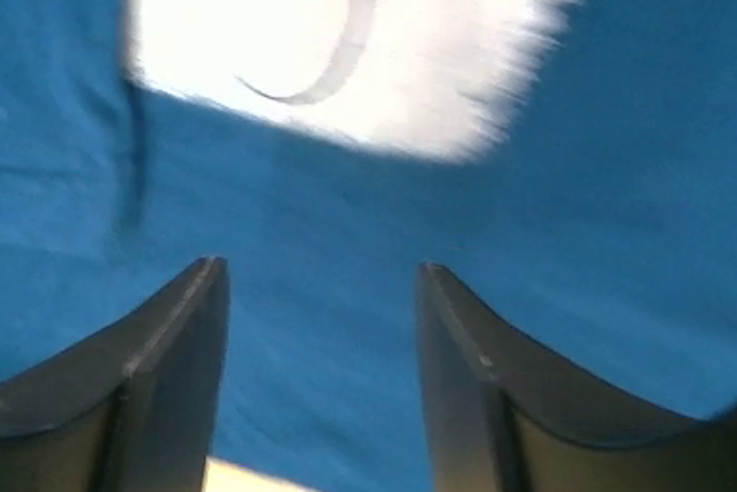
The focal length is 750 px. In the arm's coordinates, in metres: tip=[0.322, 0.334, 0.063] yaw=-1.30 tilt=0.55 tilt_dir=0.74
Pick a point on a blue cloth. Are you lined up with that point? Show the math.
Blue cloth: at (701, 212)
Spot straight below the gripper: (366, 195)
Gap right in the picture ≈ 0.078 m
Gap up in the picture ≈ 0.005 m, after correcting for the viewing angle (in raw pixels, the point is below the landing spot)
Picture right, in the arm's axes = (cos(yaw), sin(yaw)) = (cos(-1.30), sin(-1.30)) = (0.267, -0.964)
Picture up, in the arm's axes = (-sin(yaw), cos(yaw)) = (0.964, 0.267)
Move = gap right * picture right + gap up * picture up = 0.078 * (0.267, -0.964) + 0.005 * (0.964, 0.267) = (0.026, -0.074) m
Goal = tip + move = (0.322, 0.334) + (0.026, -0.074) = (0.348, 0.260) m
Distance to move = sqrt(0.026^2 + (-0.074)^2) = 0.078 m
Lined up (within 0.02 m)? 0.078 >= 0.02, so no
